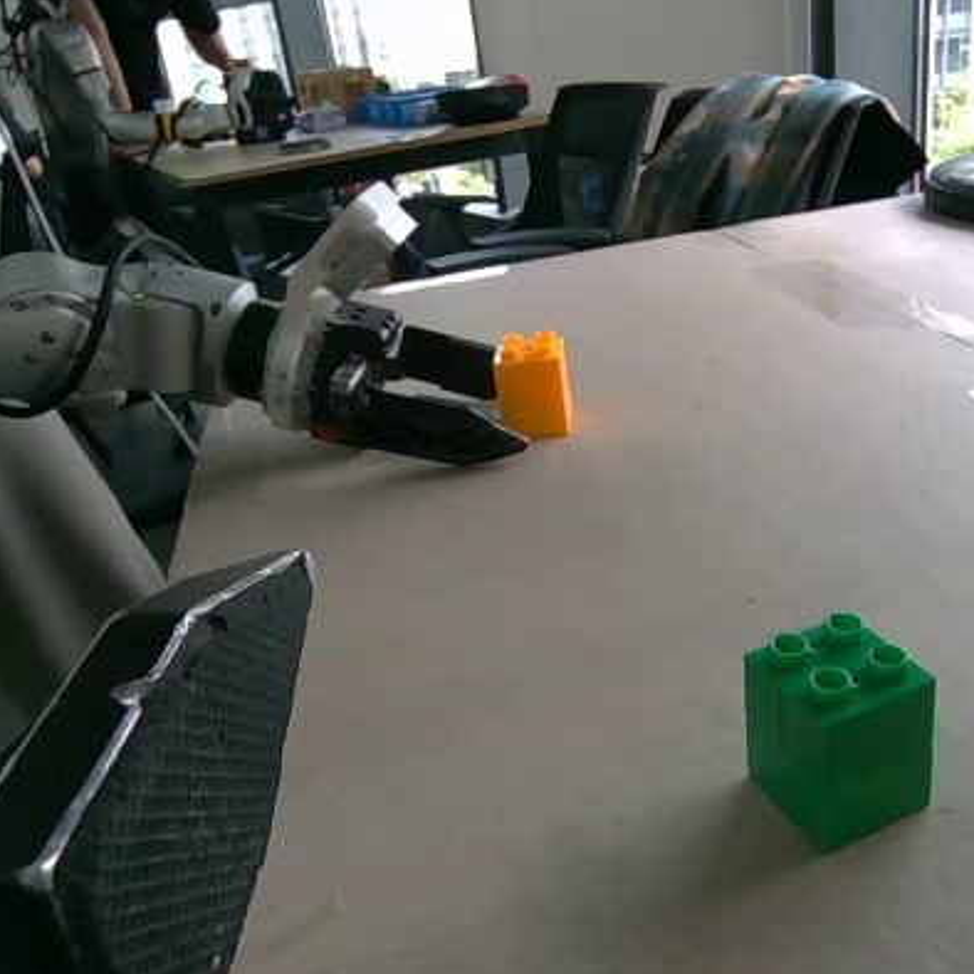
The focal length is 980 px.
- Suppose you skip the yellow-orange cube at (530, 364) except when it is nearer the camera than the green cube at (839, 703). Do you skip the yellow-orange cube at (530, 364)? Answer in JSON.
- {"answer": "yes"}
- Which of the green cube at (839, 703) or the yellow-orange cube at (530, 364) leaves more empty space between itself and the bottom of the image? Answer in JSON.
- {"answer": "the yellow-orange cube"}
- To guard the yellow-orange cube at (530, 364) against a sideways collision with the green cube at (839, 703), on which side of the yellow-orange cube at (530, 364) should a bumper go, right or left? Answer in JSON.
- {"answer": "right"}
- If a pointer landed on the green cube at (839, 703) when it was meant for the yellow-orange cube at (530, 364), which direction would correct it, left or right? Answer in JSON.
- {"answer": "left"}
